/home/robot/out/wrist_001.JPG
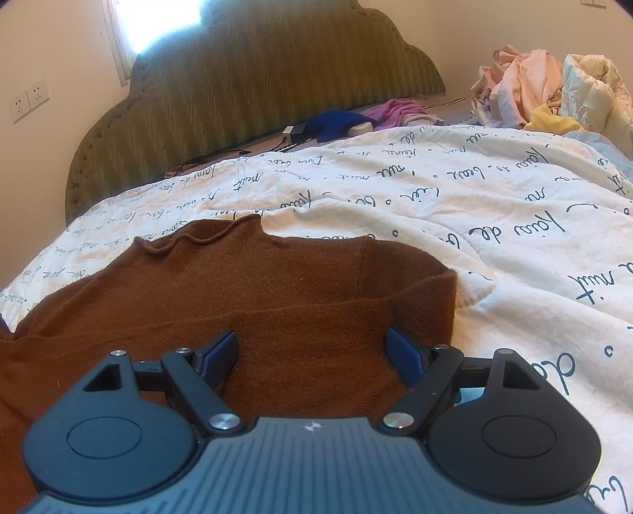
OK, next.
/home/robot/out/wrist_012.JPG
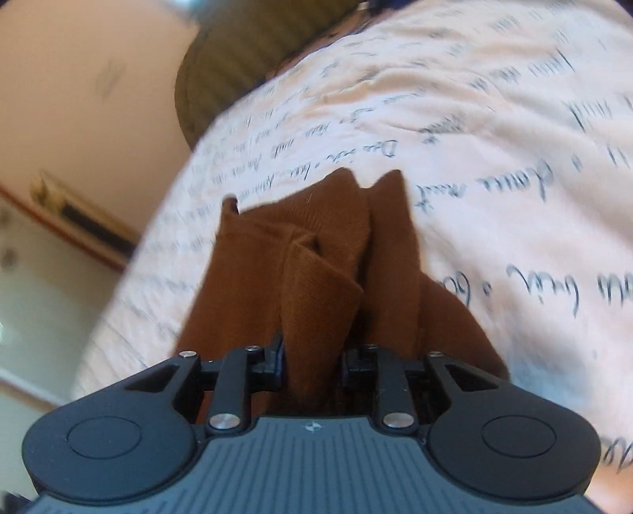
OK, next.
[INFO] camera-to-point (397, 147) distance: 8.8in.
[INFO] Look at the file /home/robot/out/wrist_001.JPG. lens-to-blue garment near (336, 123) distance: 30.3in.
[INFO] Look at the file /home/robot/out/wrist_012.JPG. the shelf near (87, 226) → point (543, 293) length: 50.6in.
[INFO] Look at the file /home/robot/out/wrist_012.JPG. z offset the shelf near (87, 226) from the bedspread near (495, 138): 29.6in.
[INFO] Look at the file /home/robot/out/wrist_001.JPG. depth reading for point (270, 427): 2.1in.
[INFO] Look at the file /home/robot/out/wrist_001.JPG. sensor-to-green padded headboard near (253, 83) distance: 37.8in.
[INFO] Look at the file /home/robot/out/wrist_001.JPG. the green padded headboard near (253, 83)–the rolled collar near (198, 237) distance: 38.1in.
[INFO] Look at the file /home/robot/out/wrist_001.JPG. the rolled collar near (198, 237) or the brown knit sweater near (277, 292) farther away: The rolled collar.
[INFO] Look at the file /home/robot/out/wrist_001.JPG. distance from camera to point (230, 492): 1.4in.
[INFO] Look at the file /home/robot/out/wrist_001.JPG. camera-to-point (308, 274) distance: 7.7in.
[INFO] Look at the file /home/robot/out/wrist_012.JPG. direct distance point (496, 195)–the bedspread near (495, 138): 1.9in.
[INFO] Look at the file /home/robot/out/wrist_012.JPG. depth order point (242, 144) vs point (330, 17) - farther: Point (330, 17).
